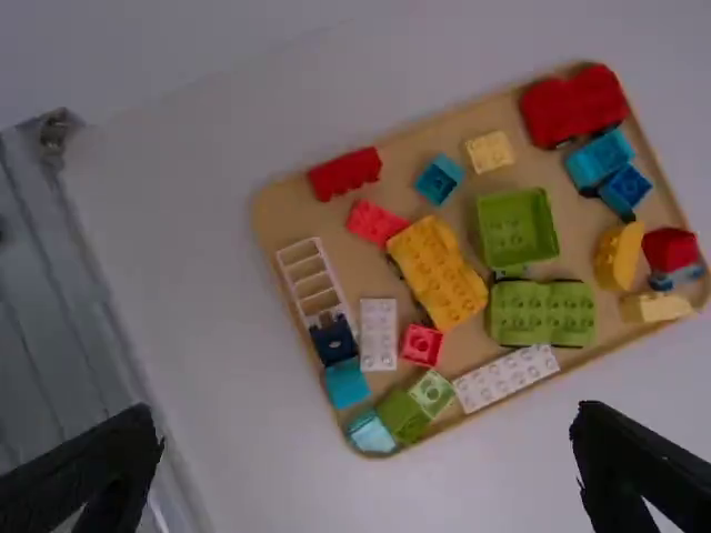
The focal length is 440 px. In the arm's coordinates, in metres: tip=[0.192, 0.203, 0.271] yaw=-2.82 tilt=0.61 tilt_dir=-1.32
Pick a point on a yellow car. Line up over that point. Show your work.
Yellow car: at (439, 272)
Spot straight below the gripper: (351, 360)
Error right in the picture ≈ 0.077 m
Error up in the picture ≈ 0.075 m
Picture right, in the arm's axes = (cos(yaw), sin(yaw)) = (cos(-2.82), sin(-2.82)) = (-0.949, -0.316)
Picture up, in the arm's axes = (-sin(yaw), cos(yaw)) = (0.316, -0.949)
Move = error right × picture right + error up × picture up = 0.077 × (-0.949, -0.316) + 0.075 × (0.316, -0.949) = (-0.049, -0.096) m
Target = tip + move = (0.192, 0.203) + (-0.049, -0.096) = (0.143, 0.107) m
Length of the move = √((-0.049)² + (-0.096)²) = 0.108 m
Lined up to begin with (within 0.02 m)? 0.108 ≥ 0.02, so no
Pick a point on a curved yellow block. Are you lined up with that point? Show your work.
Curved yellow block: at (619, 255)
Spot straight below the gripper: (351, 360)
Error right in the picture ≈ 0.237 m
Error up in the picture ≈ 0.090 m
Picture right, in the arm's axes = (cos(yaw), sin(yaw)) = (cos(-2.82), sin(-2.82)) = (-0.949, -0.316)
Picture up, in the arm's axes = (-sin(yaw), cos(yaw)) = (0.316, -0.949)
Move = error right × picture right + error up × picture up = 0.237 × (-0.949, -0.316) + 0.090 × (0.316, -0.949) = (-0.196, -0.160) m
Target = tip + move = (0.192, 0.203) + (-0.196, -0.160) = (-0.004, 0.043) m
Length of the move = √((-0.196)² + (-0.160)²) = 0.253 m
Lined up (within 0.02 m)? 0.253 ≥ 0.02, so no
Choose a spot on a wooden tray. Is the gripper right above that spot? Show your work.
Wooden tray: at (291, 214)
Spot straight below the gripper: (351, 360)
Error right in the picture ≈ -0.055 m
Error up in the picture ≈ 0.131 m
Picture right, in the arm's axes = (cos(yaw), sin(yaw)) = (cos(-2.82), sin(-2.82)) = (-0.949, -0.316)
Picture up, in the arm's axes = (-sin(yaw), cos(yaw)) = (0.316, -0.949)
Move = error right × picture right + error up × picture up = -0.055 × (-0.949, -0.316) + 0.131 × (0.316, -0.949) = (0.094, -0.107) m
Target = tip + move = (0.192, 0.203) + (0.094, -0.107) = (0.286, 0.096) m
Length of the move = √(0.094² + (-0.107)²) = 0.142 m
Lined up (within 0.02 m)? 0.142 ≥ 0.02, so no
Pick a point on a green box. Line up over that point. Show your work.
Green box: at (517, 228)
Spot straight below the gripper: (351, 360)
Error right in the picture ≈ 0.149 m
Error up in the picture ≈ 0.116 m
Picture right, in the arm's axes = (cos(yaw), sin(yaw)) = (cos(-2.82), sin(-2.82)) = (-0.949, -0.316)
Picture up, in the arm's axes = (-sin(yaw), cos(yaw)) = (0.316, -0.949)
Move = error right × picture right + error up × picture up = 0.149 × (-0.949, -0.316) + 0.116 × (0.316, -0.949) = (-0.105, -0.157) m
Target = tip + move = (0.192, 0.203) + (-0.105, -0.157) = (0.087, 0.046) m
Length of the move = √((-0.105)² + (-0.157)²) = 0.189 m
Lined up to begin with (within 0.02 m)? 0.189 ≥ 0.02, so no
